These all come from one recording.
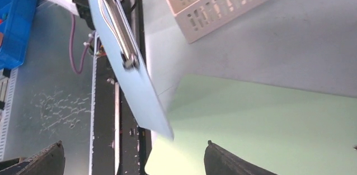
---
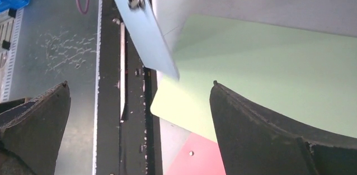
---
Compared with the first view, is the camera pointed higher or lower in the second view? Lower.
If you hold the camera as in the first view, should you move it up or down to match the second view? Down.
